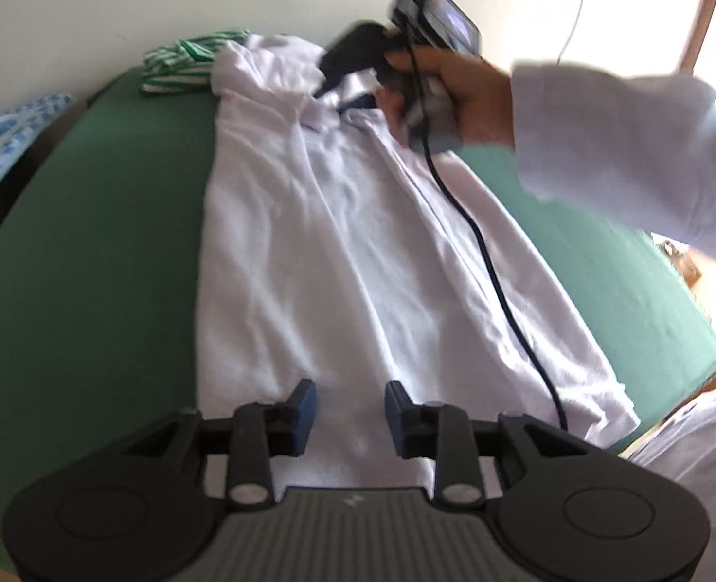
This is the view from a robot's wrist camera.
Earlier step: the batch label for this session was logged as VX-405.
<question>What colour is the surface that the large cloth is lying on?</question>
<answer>Dark green</answer>
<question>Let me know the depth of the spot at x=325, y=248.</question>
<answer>23.3 cm.</answer>
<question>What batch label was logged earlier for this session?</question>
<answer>VX-405</answer>
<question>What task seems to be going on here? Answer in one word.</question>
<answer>Folding</answer>
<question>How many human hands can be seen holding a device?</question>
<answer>There is one hand holding a device.</answer>
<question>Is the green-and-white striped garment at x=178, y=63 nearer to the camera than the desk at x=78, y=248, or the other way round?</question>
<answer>The desk.</answer>
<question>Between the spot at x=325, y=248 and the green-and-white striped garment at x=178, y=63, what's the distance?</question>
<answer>43.6 cm.</answer>
